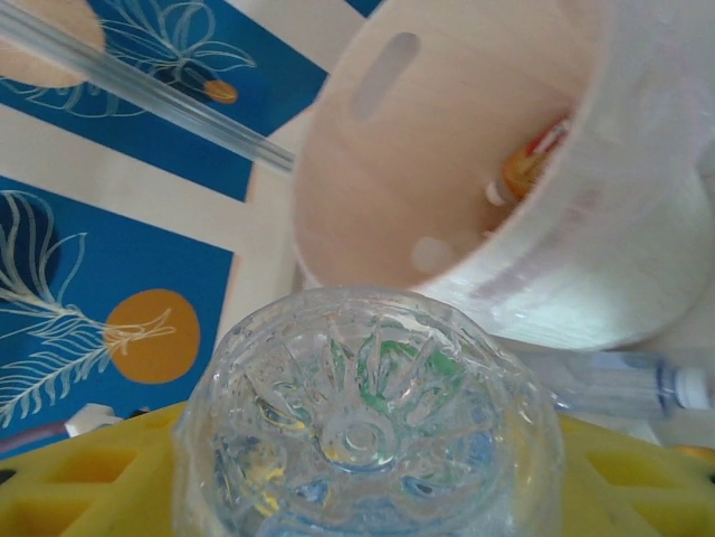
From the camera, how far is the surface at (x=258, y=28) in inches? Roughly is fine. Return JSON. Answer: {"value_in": 26}
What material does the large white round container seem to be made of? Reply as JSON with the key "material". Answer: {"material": "plastic"}
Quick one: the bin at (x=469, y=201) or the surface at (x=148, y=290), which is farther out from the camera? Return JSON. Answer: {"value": "surface at (x=148, y=290)"}
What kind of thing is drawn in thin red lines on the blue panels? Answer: Leafy plants, but the lines are whitish, not red
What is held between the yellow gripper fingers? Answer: A clear bottle, base facing the camera
